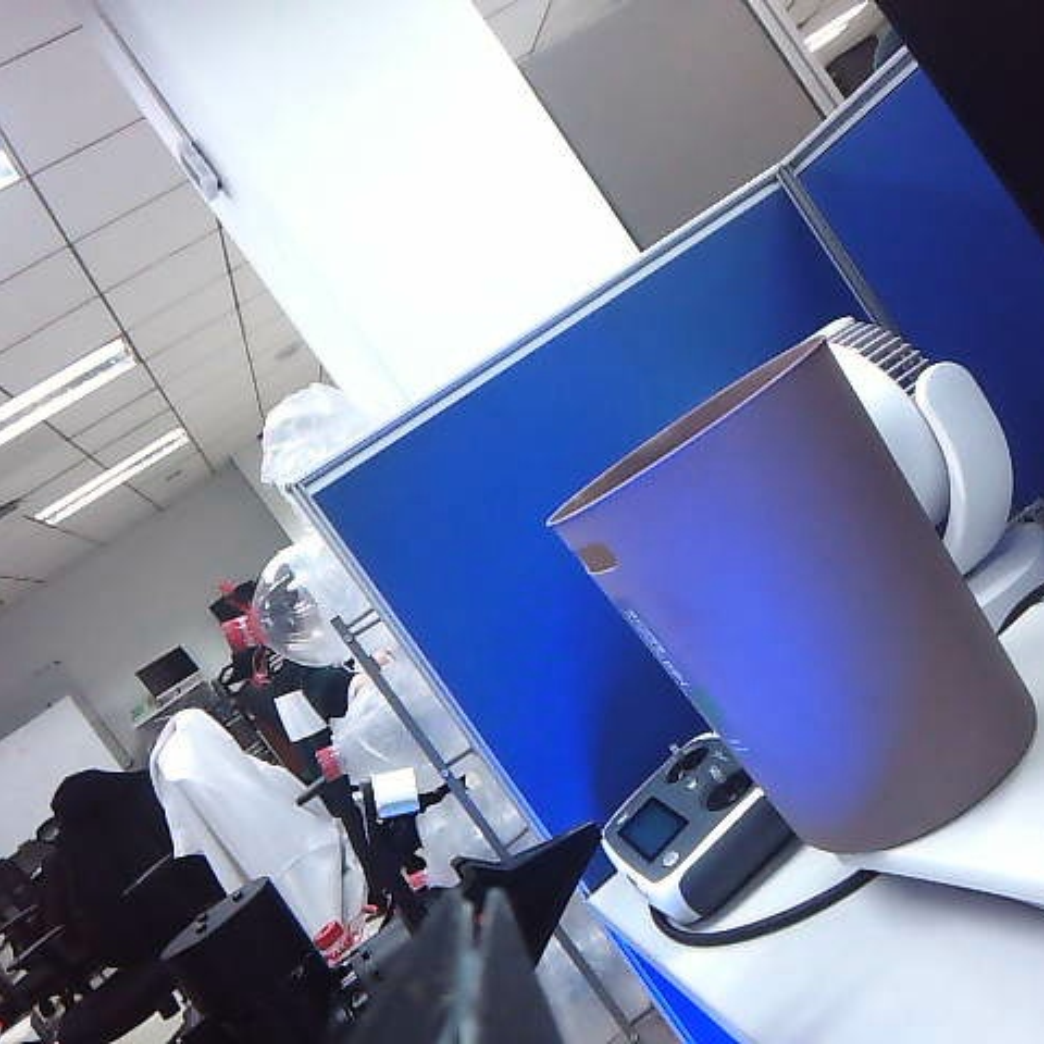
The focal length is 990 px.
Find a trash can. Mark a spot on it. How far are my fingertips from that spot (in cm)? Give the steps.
Where the fingertips would meet: pixel (472, 903), depth ≈ 9.6 cm
Trash can: pixel (762, 542), depth ≈ 51.3 cm
Forward = object depth - fingertip depth = 51.3 - 9.6 = 41.7 cm
Right of the fingertips ≈ 11.1 cm
Down from the fingertips ≈ -2.5 cm
Total distance = √(forward² + right² + down²) = √(41.7² + 11.1² + (-2.5)²) = 43.2 cm
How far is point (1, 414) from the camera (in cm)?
452.8
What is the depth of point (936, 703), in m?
0.534
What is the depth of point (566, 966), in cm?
184.9
